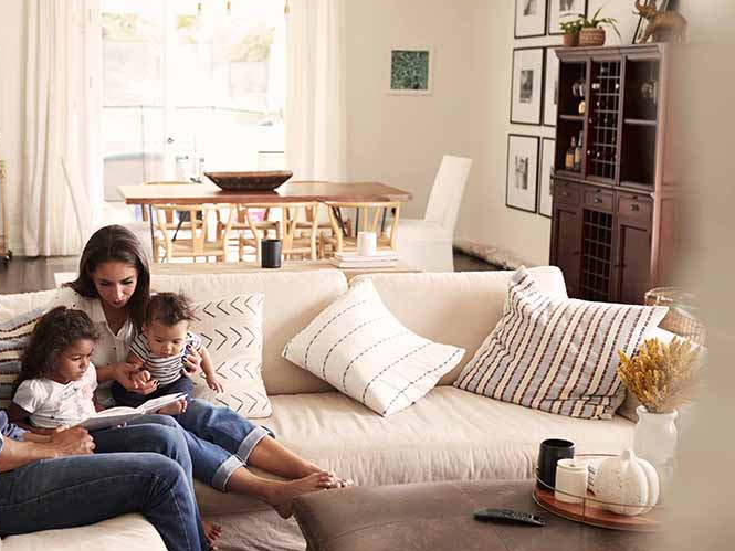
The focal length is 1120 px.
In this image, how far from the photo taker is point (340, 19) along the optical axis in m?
9.48

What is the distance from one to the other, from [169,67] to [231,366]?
21.4ft

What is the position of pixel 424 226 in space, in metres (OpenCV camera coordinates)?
(0.40, -0.34, 7.98)

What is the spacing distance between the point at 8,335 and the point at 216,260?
4260 mm

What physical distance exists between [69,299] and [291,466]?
859mm

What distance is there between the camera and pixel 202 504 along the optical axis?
309 cm

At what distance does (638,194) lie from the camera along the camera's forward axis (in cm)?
638

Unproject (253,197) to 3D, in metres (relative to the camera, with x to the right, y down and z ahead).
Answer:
(-0.71, -0.49, 6.98)

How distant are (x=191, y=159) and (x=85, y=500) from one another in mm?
7497

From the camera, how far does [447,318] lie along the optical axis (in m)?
4.00

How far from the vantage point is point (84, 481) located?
259 centimetres

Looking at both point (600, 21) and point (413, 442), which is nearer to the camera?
point (413, 442)

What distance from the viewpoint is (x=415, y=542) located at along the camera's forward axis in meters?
2.43

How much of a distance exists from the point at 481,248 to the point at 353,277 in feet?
17.3

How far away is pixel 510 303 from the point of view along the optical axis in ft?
12.8

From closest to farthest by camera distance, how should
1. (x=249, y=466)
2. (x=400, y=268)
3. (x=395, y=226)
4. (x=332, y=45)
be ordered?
(x=249, y=466) → (x=400, y=268) → (x=395, y=226) → (x=332, y=45)

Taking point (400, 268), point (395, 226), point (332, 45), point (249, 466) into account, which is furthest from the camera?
point (332, 45)

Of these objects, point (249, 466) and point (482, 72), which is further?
point (482, 72)

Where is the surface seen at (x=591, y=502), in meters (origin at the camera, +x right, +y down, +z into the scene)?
(0.53, 0.54, 2.70)

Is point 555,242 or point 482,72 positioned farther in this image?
point 482,72

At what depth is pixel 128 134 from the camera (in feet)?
31.5

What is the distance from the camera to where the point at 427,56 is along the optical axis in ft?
32.2

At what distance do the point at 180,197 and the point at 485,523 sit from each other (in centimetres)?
457
